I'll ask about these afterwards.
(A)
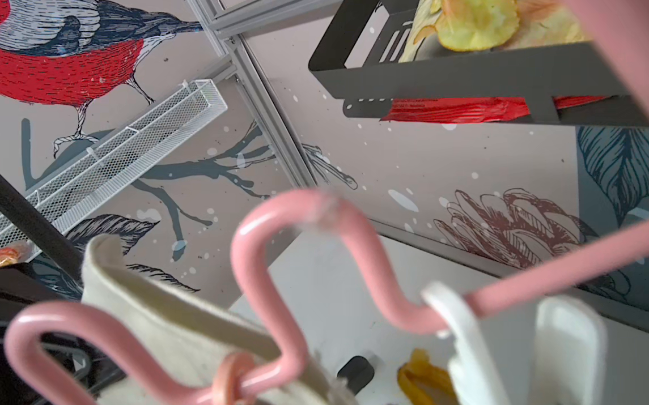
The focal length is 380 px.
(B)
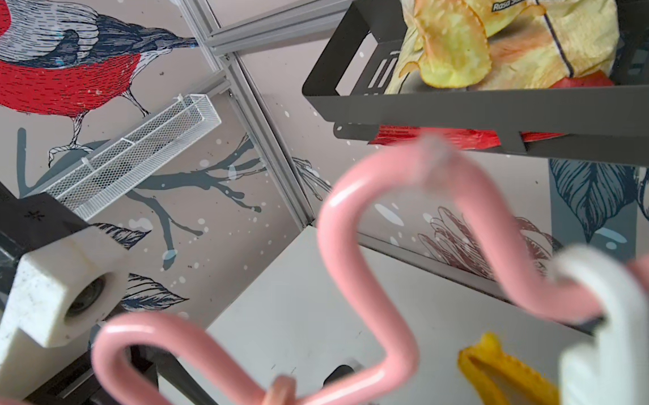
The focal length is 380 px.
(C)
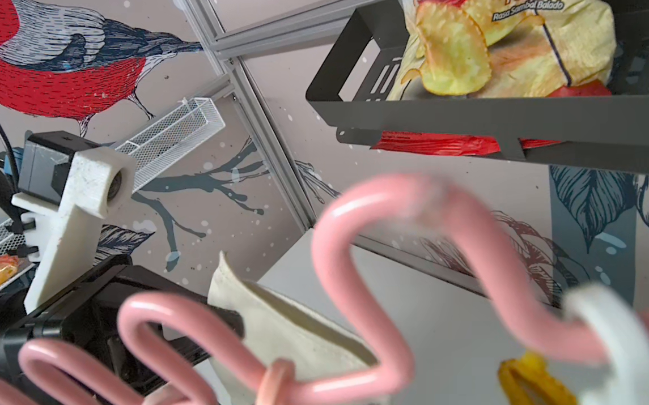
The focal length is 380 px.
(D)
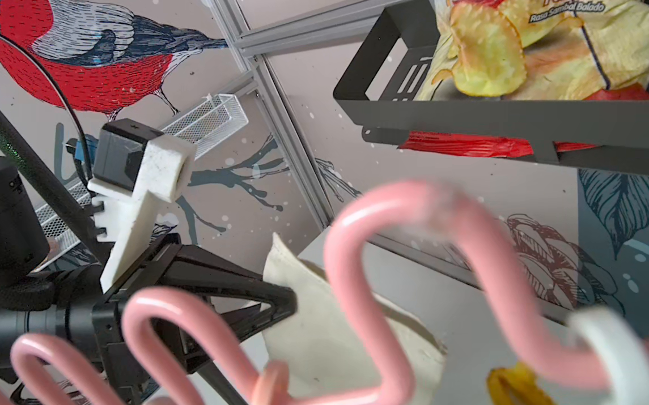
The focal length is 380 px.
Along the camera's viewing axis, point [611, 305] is 50.4 cm out.
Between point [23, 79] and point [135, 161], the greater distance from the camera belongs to point [23, 79].
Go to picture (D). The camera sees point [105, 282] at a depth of 21.6 cm.
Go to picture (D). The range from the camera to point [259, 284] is 24.2 cm.
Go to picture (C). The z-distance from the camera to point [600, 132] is 21.5 cm.
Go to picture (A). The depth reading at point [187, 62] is 69.5 cm.
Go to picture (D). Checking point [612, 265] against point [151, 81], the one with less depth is point [612, 265].
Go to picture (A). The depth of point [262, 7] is 55.1 cm.
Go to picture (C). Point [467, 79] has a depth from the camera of 26.2 cm.
